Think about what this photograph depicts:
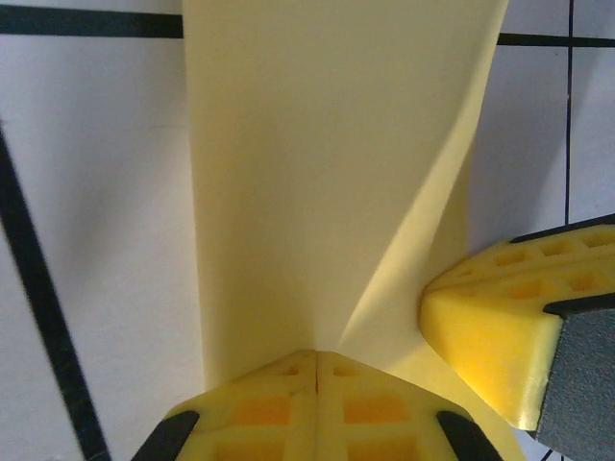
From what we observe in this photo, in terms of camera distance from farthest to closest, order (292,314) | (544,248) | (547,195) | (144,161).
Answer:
(547,195)
(544,248)
(292,314)
(144,161)

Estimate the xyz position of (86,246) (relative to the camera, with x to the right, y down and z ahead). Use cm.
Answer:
(-3.7, 0.2, 6.3)

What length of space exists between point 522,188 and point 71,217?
0.497 ft

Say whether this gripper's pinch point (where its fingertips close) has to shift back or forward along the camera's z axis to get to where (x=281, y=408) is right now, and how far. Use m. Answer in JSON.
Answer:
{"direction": "back", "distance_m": 0.023}

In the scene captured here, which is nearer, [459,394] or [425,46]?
[425,46]

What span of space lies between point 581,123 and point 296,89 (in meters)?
0.161

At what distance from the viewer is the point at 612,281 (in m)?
0.086

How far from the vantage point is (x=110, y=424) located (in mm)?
69

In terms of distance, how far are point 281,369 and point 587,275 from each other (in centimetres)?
7.8

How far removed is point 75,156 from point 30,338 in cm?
3.0

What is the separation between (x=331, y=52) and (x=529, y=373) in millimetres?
88

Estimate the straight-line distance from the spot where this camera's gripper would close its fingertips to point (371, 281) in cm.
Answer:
2.8

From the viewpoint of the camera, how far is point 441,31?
10.8 cm

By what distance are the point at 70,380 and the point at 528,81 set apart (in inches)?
6.60

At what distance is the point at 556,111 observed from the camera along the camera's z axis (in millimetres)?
159

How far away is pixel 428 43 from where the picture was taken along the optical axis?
10.6 centimetres

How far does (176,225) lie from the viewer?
72 millimetres

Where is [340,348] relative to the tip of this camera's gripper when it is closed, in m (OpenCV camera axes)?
(0.008, -0.004, 0.006)

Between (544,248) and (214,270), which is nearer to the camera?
(214,270)

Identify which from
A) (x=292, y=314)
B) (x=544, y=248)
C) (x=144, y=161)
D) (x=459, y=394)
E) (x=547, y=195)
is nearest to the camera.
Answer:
(x=144, y=161)

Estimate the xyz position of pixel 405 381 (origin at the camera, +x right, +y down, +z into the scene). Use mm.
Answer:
(20, 30, 75)

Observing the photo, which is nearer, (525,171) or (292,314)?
(292,314)

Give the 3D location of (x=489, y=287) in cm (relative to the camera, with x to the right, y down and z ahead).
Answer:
(5.0, 1.5, 10.3)

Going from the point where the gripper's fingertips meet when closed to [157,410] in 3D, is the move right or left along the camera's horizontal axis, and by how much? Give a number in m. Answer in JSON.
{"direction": "left", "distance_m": 0.030}

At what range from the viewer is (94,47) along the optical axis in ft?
0.199

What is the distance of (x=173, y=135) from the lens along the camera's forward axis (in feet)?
0.228

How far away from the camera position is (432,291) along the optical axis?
114 mm
